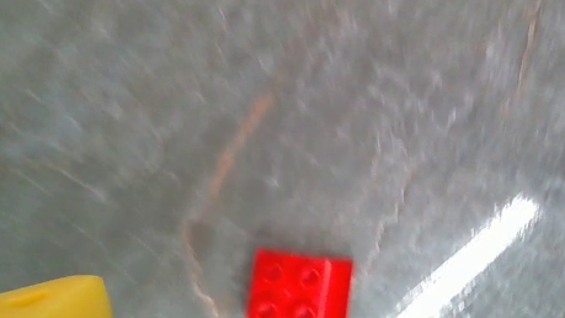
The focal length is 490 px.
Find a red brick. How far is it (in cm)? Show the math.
Pixel: (299, 290)
Endpoints: (249, 286), (349, 298)
Size in the image = √((349 - 249)² + (298 - 286)²) = 101 px
Physical size ≈ 4.7 cm
Depth = focal length × physical size / size in the image = 490 × 4.7 / 101 = 22.8 cm
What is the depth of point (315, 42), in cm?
24.9
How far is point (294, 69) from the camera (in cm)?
24.5
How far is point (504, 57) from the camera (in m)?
0.266
